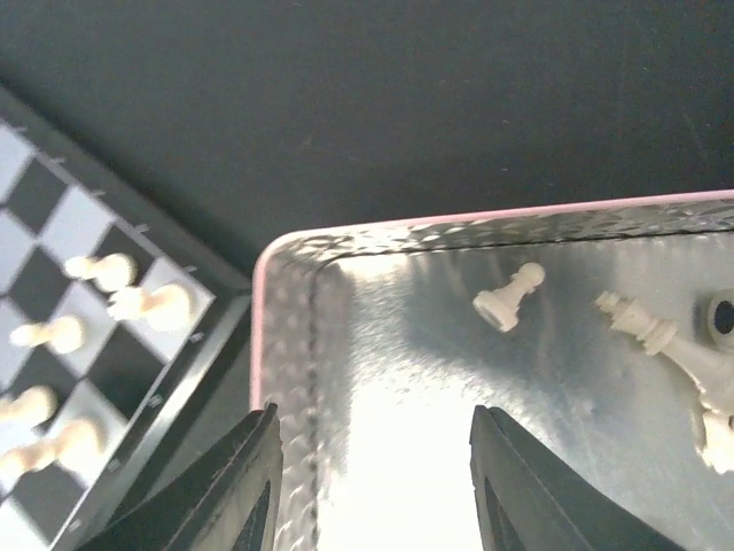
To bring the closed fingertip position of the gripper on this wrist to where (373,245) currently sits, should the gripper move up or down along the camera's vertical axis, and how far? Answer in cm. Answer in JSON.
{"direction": "up", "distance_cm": 4.4}

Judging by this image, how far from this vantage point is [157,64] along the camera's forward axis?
0.727 ft

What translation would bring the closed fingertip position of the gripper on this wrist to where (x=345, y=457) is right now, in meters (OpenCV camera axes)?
(-0.009, 0.035, 0.074)

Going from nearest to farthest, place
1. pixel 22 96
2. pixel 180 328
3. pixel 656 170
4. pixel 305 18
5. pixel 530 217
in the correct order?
pixel 530 217 < pixel 656 170 < pixel 180 328 < pixel 305 18 < pixel 22 96

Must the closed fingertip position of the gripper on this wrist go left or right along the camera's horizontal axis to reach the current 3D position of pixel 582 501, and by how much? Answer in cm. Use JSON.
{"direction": "right", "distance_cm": 2.5}

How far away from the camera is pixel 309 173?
19.0 cm

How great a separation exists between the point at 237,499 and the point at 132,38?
245 millimetres

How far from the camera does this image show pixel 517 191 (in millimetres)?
165

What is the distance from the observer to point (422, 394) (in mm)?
164

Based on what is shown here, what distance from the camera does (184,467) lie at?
0.626 ft

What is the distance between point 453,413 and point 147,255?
14.0cm

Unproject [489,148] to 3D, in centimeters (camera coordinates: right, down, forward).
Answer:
(4.8, -4.9, 17.0)

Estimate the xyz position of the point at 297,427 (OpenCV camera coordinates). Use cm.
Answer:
(-2.3, 5.3, 15.8)

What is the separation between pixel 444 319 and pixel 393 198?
5.2 centimetres

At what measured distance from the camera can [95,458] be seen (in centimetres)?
18.3

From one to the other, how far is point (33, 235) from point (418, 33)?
19.7cm

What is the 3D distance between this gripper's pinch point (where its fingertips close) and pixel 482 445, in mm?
23

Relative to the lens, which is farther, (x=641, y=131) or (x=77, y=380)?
(x=77, y=380)

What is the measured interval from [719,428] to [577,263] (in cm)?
6.3

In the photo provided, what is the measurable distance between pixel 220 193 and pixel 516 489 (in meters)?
0.175

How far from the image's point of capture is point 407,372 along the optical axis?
0.166m

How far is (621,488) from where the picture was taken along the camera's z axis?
14.2 centimetres

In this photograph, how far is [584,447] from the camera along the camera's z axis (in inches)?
5.78

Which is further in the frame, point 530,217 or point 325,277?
point 325,277

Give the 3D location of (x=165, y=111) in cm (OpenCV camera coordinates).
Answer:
(-9.5, -8.0, 21.6)

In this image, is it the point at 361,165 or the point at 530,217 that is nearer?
the point at 530,217

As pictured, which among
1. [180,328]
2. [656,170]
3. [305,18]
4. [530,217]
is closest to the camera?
[530,217]
